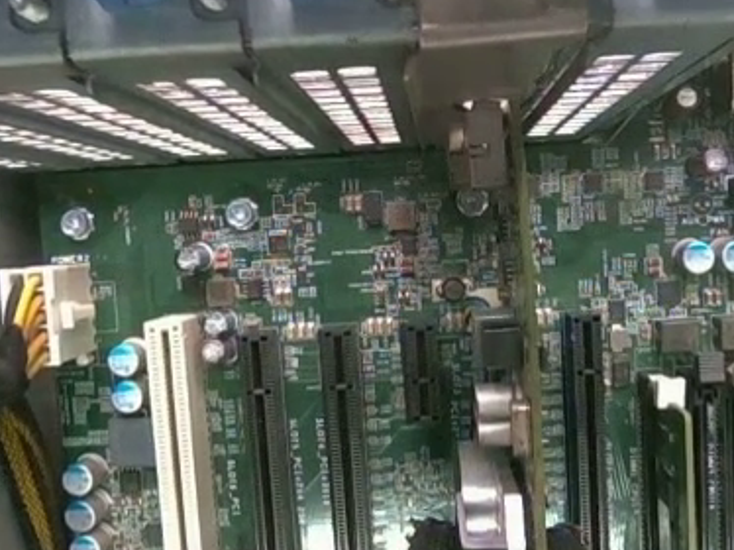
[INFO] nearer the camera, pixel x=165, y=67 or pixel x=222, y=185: pixel x=165, y=67
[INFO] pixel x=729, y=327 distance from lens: 18.8 centimeters
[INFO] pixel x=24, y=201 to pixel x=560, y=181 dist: 13.8 centimeters
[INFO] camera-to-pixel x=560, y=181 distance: 19.4 centimeters
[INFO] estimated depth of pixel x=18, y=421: 18.8 centimeters
